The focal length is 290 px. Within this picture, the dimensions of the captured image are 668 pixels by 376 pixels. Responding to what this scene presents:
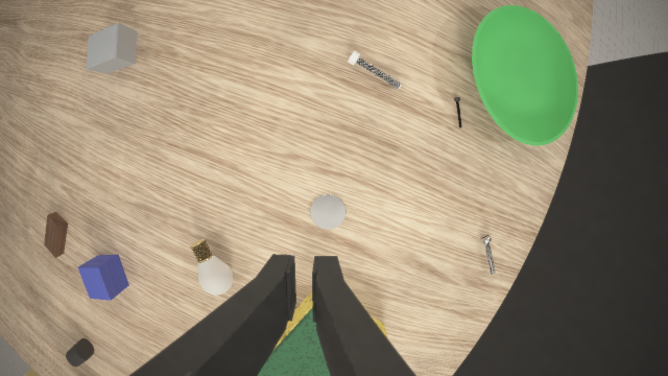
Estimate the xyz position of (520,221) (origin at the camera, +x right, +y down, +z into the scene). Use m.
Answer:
(0.161, 0.029, 0.213)

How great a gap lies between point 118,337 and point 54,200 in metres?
0.165

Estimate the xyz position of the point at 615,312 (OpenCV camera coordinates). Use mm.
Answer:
(493, 219, 300)

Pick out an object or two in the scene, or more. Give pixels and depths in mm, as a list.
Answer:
- cube (103,277): 184 mm
- bolt (376,71): 185 mm
- coin (328,211): 205 mm
- block (112,49): 154 mm
- bulb (211,269): 190 mm
- bowl (525,74): 187 mm

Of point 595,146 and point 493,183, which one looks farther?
point 595,146

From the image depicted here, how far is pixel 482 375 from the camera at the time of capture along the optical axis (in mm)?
555

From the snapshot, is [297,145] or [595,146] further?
[595,146]

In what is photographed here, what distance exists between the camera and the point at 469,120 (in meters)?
0.198

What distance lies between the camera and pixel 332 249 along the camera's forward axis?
0.697ft

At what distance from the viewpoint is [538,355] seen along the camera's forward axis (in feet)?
1.413

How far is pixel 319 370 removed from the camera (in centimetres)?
19.4

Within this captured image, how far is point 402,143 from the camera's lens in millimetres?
200

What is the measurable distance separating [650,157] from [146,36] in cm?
76.5

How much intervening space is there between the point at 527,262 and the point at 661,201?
1.221 feet

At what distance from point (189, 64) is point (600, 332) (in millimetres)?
695

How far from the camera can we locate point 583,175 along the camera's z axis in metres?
0.487

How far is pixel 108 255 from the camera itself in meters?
0.209

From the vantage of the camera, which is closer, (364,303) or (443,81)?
(443,81)
